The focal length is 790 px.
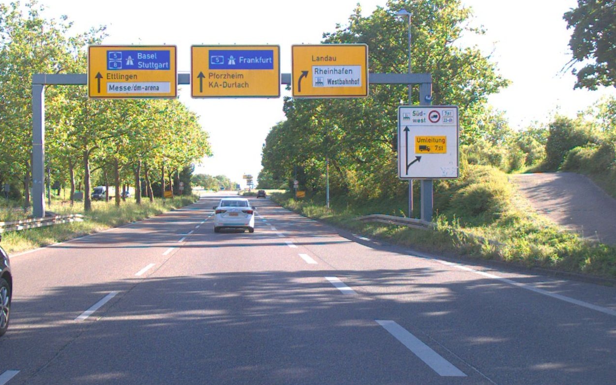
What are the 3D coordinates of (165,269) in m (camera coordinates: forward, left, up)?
(17.15, 3.14, -1.61)

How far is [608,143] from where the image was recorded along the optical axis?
33.4 meters

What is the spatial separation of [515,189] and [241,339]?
23492mm

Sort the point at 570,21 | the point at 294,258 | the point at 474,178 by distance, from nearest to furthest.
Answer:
the point at 570,21
the point at 294,258
the point at 474,178

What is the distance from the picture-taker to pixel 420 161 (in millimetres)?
31339

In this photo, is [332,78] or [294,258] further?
[332,78]

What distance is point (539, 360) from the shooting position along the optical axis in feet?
26.3

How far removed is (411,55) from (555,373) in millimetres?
31490

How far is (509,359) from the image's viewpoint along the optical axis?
8.11m

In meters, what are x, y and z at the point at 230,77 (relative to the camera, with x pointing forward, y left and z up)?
(30.46, 3.03, 4.24)

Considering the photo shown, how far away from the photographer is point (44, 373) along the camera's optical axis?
6732mm

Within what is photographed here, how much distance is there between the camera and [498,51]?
35.0 meters

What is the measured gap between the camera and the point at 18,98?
37.1 meters

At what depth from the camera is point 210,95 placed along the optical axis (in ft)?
99.7

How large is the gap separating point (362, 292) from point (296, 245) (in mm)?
13164

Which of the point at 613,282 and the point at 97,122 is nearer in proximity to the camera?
the point at 613,282

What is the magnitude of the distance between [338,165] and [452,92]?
31323 mm

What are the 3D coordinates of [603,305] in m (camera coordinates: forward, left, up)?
(12.57, -4.56, -1.66)

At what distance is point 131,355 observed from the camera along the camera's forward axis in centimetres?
770

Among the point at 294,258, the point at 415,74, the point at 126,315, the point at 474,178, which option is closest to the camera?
the point at 126,315

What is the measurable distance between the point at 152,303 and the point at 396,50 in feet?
91.9

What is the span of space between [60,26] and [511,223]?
924 inches

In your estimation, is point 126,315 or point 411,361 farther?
point 126,315
